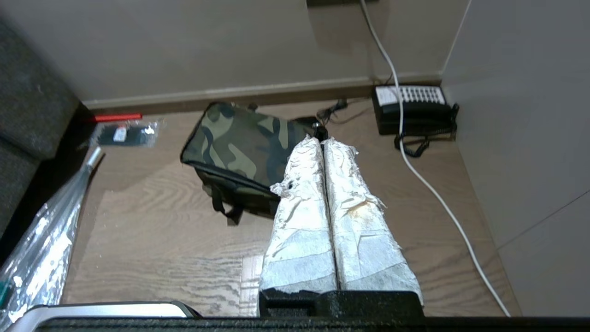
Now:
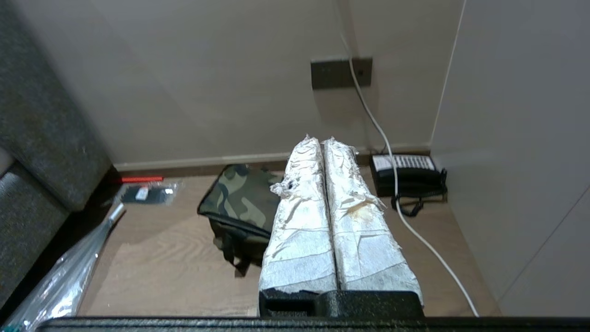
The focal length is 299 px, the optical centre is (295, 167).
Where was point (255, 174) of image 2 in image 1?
[242, 115]
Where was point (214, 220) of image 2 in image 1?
[200, 169]
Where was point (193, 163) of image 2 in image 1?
[172, 98]
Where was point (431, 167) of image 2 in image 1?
[441, 100]
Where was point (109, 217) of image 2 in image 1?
[87, 163]
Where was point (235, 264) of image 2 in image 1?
[226, 213]
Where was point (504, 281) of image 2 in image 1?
[509, 231]
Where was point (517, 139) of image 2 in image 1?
[560, 78]
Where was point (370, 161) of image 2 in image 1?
[373, 93]
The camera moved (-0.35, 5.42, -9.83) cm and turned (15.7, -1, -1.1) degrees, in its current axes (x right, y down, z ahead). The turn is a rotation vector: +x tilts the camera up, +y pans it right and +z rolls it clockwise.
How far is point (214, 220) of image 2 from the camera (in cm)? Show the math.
Match in image 1: (200, 169)
Lens distortion: small
Corrected for the turn = (200, 169) rotated by (-15.7, 1, 1.1) degrees = (201, 251)
Disparity in y = 251 - 220 = 31 px
Pixels from centre = 251 - 167 = 84 px
Depth = (focal length · move down - pixels from centre · move ahead) / disparity = (299 · 5.42 - 84 · (-9.83)) / 31 = (1620.58 - (-825.72)) / 31 = 2446.3 / 31 = 78.9 cm
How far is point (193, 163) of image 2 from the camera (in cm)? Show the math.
Match in image 1: (172, 98)
Lens distortion: small
Corrected for the turn = (172, 98) rotated by (-15.7, 1, 1.1) degrees = (182, 179)
Disparity in y = 179 - 163 = 16 px
Pixels from centre = 179 - 167 = 12 px
Depth = (focal length · move down - pixels from centre · move ahead) / disparity = (299 · 5.42 - 12 · (-9.83)) / 16 = (1620.58 - (-117.96)) / 16 = 1738.54 / 16 = 108.7 cm
